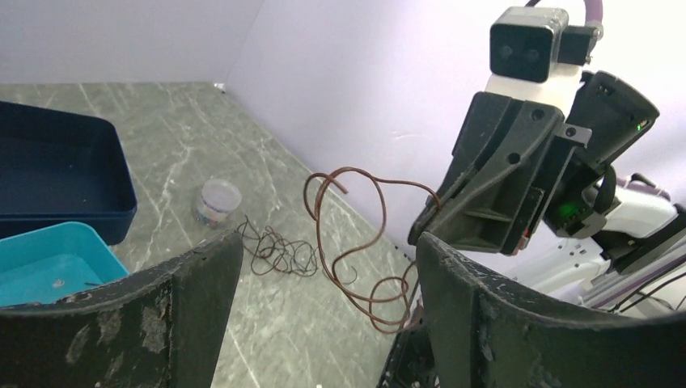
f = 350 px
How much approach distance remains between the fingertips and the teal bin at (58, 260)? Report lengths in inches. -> 3.9 in
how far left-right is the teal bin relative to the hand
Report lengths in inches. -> left 12.0 in
